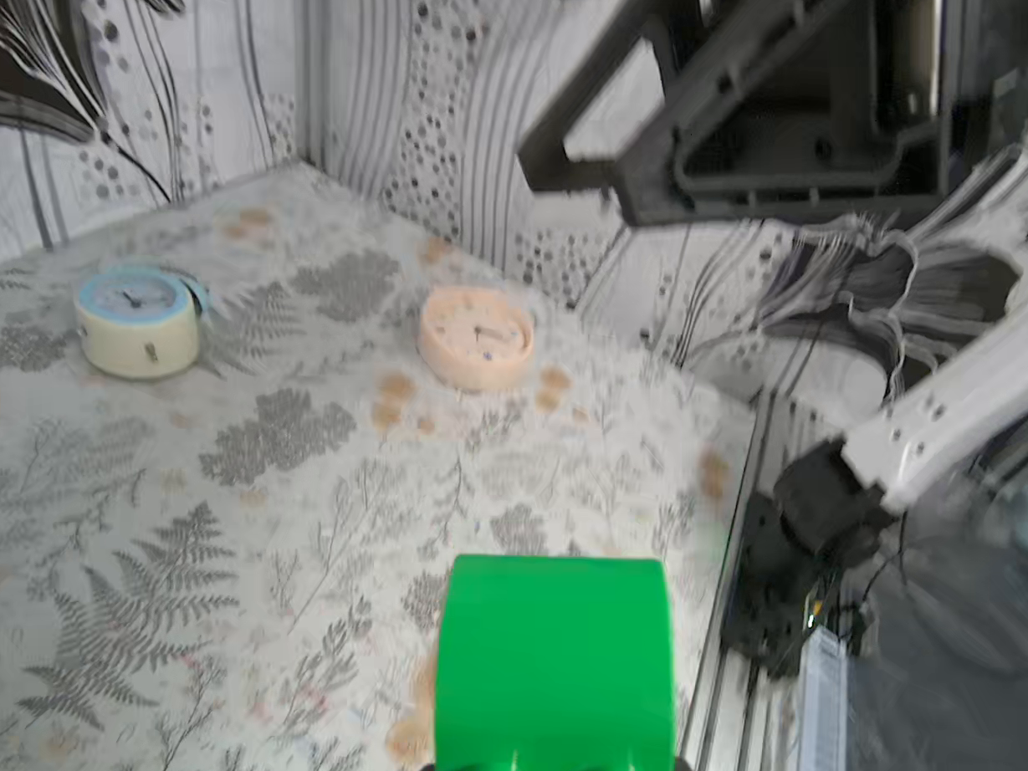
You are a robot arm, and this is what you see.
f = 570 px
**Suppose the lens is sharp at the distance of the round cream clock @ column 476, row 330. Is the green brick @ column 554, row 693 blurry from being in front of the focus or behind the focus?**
in front of the focus

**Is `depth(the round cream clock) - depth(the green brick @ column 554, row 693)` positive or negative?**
positive

